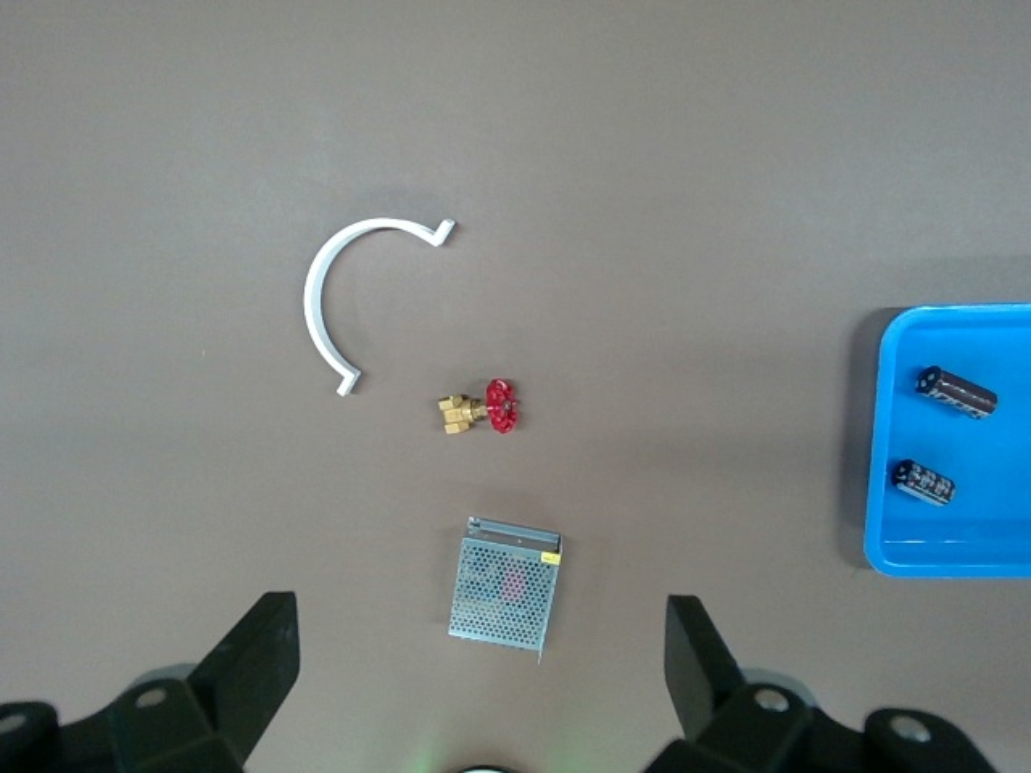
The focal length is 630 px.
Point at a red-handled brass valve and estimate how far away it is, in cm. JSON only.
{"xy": [459, 409], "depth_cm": 60.8}
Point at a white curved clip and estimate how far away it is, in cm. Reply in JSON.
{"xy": [435, 237], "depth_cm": 57.8}
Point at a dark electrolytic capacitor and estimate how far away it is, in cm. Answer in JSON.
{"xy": [936, 382], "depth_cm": 56.4}
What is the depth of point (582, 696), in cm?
68.3
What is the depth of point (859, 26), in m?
0.545
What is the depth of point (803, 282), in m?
0.588
